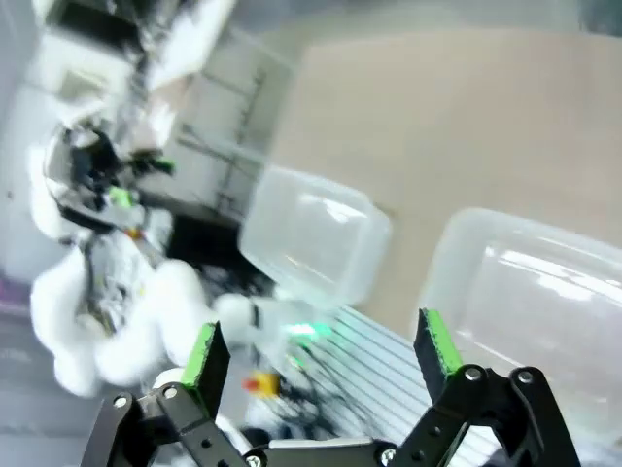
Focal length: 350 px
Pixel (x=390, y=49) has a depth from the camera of 715 mm.
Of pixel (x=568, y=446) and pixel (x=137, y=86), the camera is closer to pixel (x=568, y=446).
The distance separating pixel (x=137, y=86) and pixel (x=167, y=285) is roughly 5556 mm.
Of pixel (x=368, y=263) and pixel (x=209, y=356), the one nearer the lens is pixel (x=209, y=356).
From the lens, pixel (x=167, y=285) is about 744 mm away.
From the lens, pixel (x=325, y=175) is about 791 mm away.
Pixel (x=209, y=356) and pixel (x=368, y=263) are 550 mm apart.
